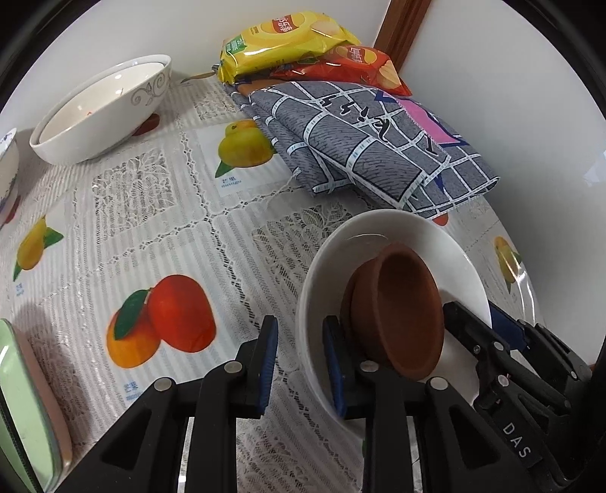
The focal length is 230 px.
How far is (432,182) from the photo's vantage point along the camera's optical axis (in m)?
0.20

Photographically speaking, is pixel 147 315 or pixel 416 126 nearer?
pixel 147 315

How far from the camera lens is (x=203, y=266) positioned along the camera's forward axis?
0.14 meters

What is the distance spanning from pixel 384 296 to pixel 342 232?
45 millimetres

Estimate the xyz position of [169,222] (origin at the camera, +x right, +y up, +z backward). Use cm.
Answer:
(-9.7, 3.1, -15.2)

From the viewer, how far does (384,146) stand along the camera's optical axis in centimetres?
13.3

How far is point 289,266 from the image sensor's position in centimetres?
15.7

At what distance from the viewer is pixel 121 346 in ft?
0.37

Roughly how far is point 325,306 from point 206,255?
88mm

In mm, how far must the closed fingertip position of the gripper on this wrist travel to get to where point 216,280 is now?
60

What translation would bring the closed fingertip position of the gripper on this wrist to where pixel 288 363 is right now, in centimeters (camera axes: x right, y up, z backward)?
(-0.6, -2.5, -0.2)

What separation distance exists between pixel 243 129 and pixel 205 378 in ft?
0.70

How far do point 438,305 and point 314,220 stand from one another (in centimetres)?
10.5

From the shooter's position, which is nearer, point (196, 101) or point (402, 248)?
point (402, 248)

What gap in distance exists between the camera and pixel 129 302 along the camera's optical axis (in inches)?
4.91

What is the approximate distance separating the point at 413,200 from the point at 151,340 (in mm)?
220

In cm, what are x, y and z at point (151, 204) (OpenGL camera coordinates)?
(-11.8, 4.8, -15.5)

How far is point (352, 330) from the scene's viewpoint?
9.8cm

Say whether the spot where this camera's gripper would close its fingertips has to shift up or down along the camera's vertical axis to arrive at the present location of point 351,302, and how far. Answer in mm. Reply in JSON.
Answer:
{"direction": "up", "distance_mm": 18}

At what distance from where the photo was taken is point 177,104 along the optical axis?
0.21 m

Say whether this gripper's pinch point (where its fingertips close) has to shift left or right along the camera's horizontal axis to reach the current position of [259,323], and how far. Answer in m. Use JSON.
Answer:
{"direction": "left", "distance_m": 0.024}

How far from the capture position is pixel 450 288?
0.13 meters

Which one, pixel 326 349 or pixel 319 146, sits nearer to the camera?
pixel 326 349

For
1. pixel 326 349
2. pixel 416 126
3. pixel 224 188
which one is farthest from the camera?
pixel 416 126

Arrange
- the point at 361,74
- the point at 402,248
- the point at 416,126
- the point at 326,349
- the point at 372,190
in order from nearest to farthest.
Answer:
1. the point at 326,349
2. the point at 402,248
3. the point at 372,190
4. the point at 416,126
5. the point at 361,74

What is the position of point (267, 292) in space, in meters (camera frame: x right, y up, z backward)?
(-0.020, -0.018, -0.147)

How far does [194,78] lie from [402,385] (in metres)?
0.42
